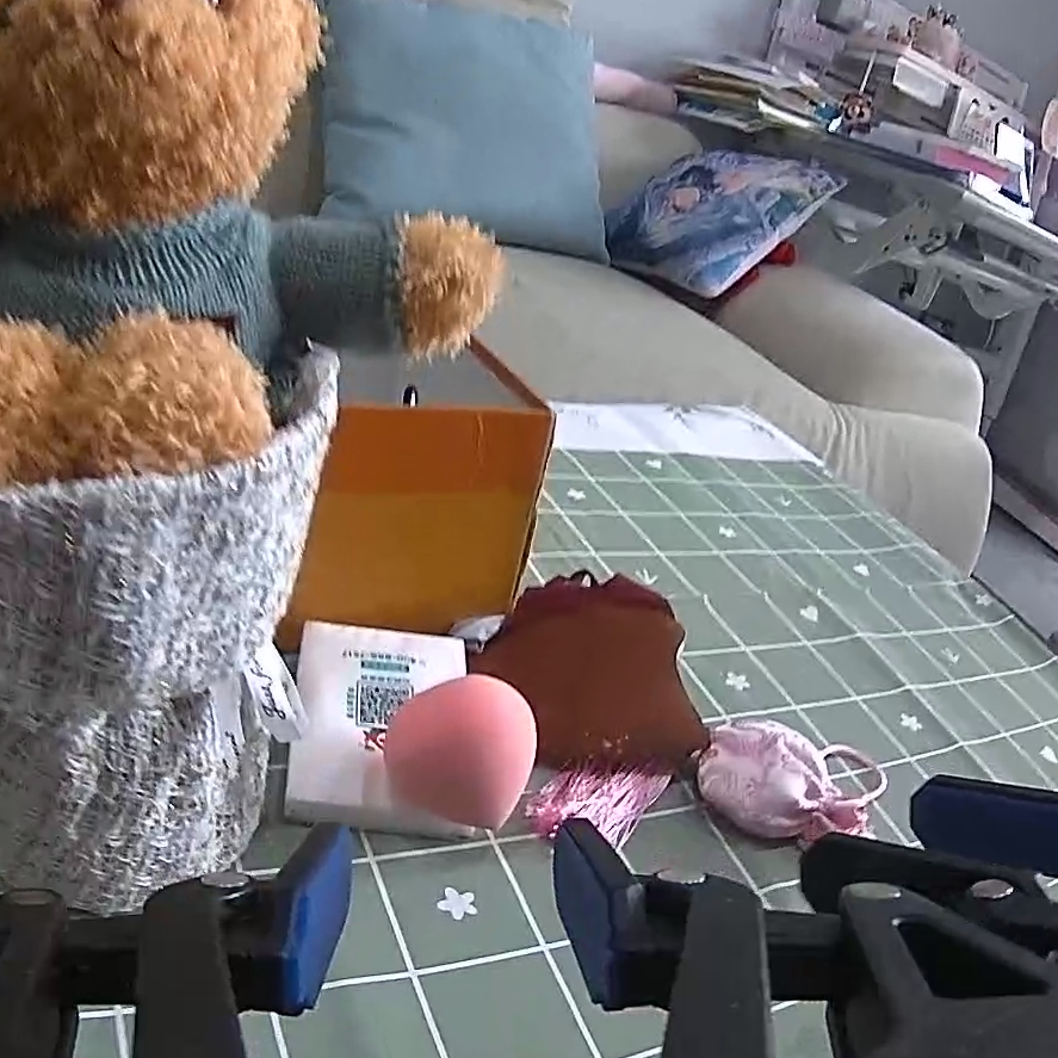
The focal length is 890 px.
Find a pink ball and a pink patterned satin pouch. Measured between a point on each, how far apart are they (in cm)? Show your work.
Pink ball: at (462, 746), depth ≈ 29.5 cm
Pink patterned satin pouch: at (766, 778), depth ≈ 33.5 cm
Difference in the image plane ≈ 12.3 cm
Depth difference = 33.5 - 29.5 = 4.0 cm
Distance = √(difference in the image plane² + depth difference²) = √(12.3² + 4.0²) = 12.9 cm
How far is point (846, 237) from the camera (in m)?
1.408
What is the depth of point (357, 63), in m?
1.075
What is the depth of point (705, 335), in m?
1.010
